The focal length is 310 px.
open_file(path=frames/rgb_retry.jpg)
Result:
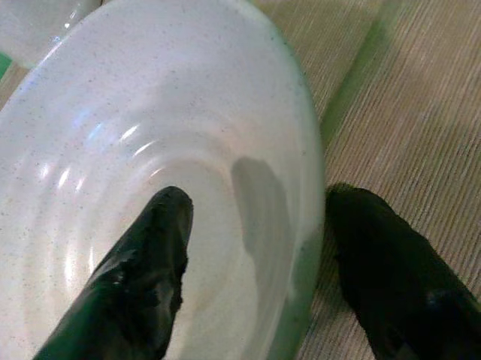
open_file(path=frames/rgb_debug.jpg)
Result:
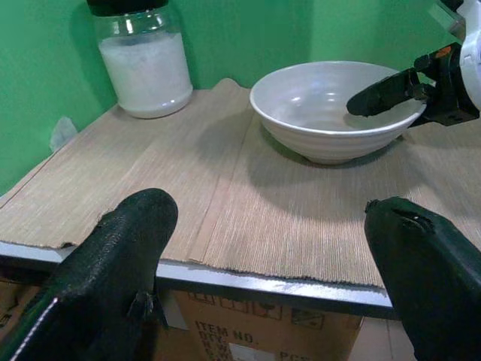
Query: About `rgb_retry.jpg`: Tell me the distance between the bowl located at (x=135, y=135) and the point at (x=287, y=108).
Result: about 4.0 inches
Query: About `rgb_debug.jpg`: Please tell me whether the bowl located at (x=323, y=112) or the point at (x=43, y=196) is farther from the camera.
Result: the bowl located at (x=323, y=112)
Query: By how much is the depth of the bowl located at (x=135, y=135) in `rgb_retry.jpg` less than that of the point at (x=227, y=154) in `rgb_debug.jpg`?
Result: 7.8 inches
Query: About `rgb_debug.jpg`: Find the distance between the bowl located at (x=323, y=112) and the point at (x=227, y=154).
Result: about 5.0 inches
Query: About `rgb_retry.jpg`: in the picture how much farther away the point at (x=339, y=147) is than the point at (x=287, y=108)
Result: about 1.4 inches
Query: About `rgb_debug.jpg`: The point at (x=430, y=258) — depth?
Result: about 2.7 inches
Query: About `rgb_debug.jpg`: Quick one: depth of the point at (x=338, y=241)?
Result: about 9.6 inches
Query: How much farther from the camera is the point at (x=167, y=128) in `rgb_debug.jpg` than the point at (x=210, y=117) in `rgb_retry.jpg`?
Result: 11.2 inches
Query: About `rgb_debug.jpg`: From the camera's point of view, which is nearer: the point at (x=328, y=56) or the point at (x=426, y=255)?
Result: the point at (x=426, y=255)
